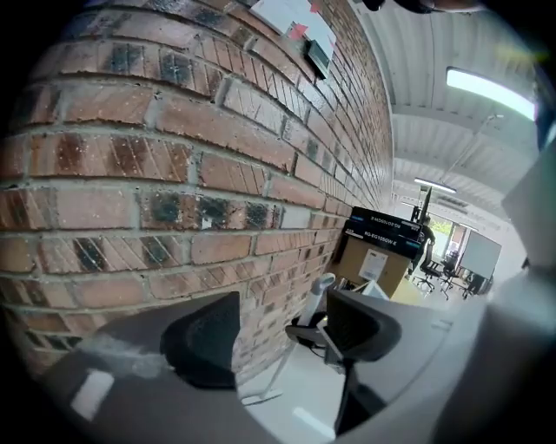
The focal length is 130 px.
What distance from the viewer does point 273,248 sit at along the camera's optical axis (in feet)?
0.990

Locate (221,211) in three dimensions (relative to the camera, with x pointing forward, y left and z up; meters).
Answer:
(0.189, 0.091, 0.023)

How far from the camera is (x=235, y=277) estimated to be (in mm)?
248

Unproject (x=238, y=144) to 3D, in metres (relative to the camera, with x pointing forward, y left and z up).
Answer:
(0.171, 0.064, 0.121)

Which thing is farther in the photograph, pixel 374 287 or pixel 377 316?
pixel 374 287

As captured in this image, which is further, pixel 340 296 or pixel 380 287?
pixel 380 287

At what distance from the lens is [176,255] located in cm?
15.7

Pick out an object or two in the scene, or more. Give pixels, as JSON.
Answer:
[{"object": "broom", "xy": [316, 295]}]

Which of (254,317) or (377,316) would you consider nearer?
(377,316)

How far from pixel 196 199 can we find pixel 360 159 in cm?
69.4

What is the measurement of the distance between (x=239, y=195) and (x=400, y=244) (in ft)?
2.105

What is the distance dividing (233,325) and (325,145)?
16.08 inches

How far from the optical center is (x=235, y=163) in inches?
7.06

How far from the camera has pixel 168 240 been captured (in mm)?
144

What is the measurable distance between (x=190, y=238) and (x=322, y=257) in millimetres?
512

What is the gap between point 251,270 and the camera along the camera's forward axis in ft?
0.902

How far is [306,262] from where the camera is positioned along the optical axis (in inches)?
17.73

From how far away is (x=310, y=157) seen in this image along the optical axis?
291mm
